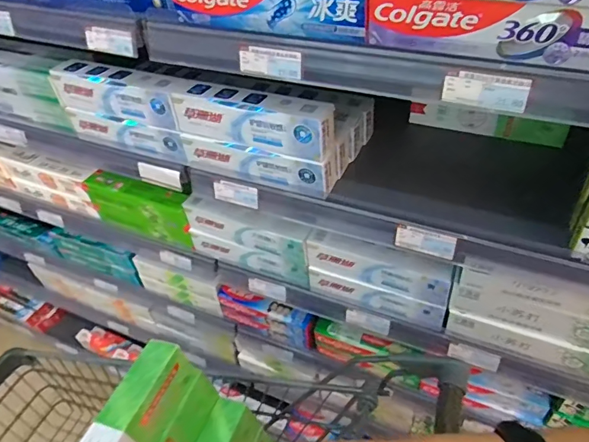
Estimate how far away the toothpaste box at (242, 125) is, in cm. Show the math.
Opposite edges: (172, 106), (334, 134)
Physical size ≈ 22.2 cm
Size in pixels = √((334 − 172)² + (134 − 106)²) = 164 px
Focal length ≈ 430 px
Distance from the camera = focal length × physical size / size in pixels = 430 × 22.2 / 164 = 58.2 cm
